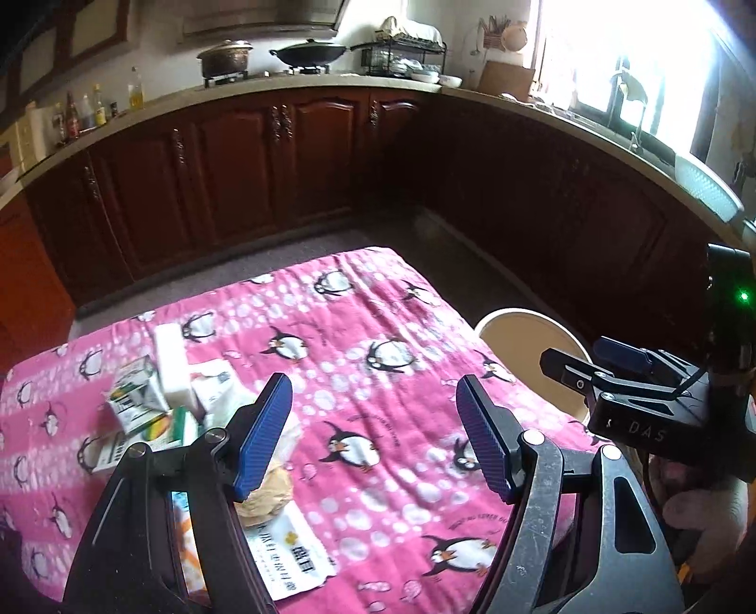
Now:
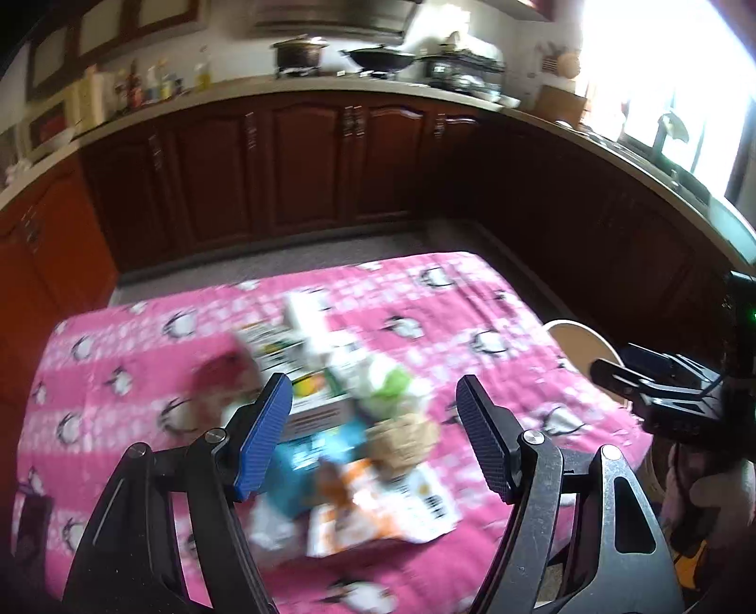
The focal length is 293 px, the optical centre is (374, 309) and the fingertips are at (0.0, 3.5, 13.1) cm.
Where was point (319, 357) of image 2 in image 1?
[172, 396]
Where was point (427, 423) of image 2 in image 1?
[277, 470]
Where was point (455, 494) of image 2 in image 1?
[332, 544]
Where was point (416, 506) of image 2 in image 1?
[282, 556]
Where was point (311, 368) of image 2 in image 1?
[159, 410]
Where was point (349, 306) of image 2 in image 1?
[232, 329]
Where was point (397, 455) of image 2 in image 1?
[242, 504]
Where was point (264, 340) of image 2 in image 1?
[120, 382]
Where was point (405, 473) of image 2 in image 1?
[266, 521]
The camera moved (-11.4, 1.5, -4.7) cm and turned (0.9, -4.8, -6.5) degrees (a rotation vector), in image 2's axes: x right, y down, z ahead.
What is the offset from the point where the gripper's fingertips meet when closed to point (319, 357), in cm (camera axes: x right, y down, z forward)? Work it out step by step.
In image 1: (172, 396)
Lens distortion: too large to triangulate
Estimated depth ≈ 26.5 cm
Right of the camera = (x - centre x) * depth / focal length = (319 - 374) * 26.5 / 293 = -5.0 cm
Down from the camera = (y - centre y) * depth / focal length = (357 - 309) * 26.5 / 293 = 4.3 cm
Offset = (right, down, depth) - fingertips = (-5.0, 4.3, 26.5) - (0.0, 3.5, 13.1) = (-5.0, 0.8, 13.4) cm
Between the fingers? no
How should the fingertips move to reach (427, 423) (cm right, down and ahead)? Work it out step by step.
In image 1: (277, 470)
Lens distortion: too large to triangulate
Estimated depth ≈ 22.7 cm
Right of the camera ≈ 4.4 cm
Down from the camera ≈ 9.5 cm
Offset = (right, down, depth) - fingertips = (4.4, 9.5, 22.7) - (0.0, 3.5, 13.1) = (4.4, 6.0, 9.6) cm
Between the fingers? no
